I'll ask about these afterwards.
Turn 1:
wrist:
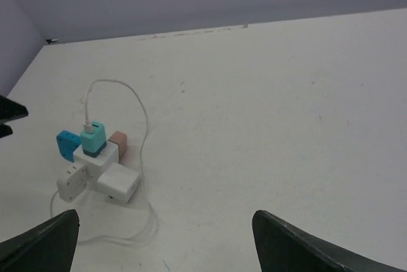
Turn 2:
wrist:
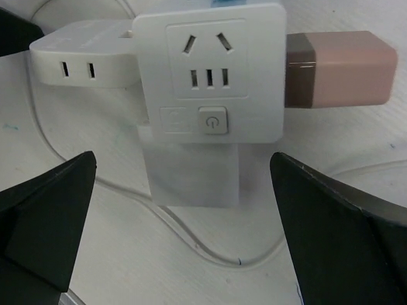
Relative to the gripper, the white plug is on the left.
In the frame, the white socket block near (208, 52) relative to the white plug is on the right.
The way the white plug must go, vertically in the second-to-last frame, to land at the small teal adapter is up.
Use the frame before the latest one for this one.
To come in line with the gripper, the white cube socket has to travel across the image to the right.
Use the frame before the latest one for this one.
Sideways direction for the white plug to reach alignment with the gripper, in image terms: right.
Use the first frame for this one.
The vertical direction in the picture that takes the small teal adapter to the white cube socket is down.
